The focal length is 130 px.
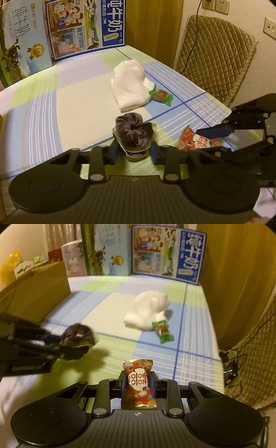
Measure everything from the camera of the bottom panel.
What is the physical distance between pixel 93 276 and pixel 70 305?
24.7cm

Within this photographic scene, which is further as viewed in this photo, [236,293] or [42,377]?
[236,293]

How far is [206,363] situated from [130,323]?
0.168 m

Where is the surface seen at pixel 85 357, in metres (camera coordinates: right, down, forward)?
(-0.095, 0.026, 0.218)

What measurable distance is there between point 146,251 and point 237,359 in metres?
0.662

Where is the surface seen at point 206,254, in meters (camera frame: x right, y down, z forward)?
(0.302, -0.389, 0.405)

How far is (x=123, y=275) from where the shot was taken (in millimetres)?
484

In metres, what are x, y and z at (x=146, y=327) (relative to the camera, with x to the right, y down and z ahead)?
(0.017, -0.030, 0.254)

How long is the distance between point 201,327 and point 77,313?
314mm

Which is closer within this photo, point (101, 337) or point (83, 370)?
point (83, 370)

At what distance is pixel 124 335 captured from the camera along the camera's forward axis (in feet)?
0.832

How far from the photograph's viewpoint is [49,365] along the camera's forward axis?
0.362ft

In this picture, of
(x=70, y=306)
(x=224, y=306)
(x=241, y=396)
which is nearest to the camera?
(x=70, y=306)

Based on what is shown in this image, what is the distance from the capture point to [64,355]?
0.154 meters

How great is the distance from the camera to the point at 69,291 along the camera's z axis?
0.386m

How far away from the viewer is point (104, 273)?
1.615 ft

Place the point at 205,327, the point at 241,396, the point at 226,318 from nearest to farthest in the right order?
1. the point at 205,327
2. the point at 241,396
3. the point at 226,318

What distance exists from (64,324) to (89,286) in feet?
0.714

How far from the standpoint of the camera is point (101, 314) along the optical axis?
0.305 meters

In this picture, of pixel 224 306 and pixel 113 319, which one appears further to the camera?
pixel 224 306

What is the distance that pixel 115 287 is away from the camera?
41.0 cm

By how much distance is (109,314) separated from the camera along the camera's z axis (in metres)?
0.301

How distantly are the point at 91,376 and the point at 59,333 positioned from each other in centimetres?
14.8
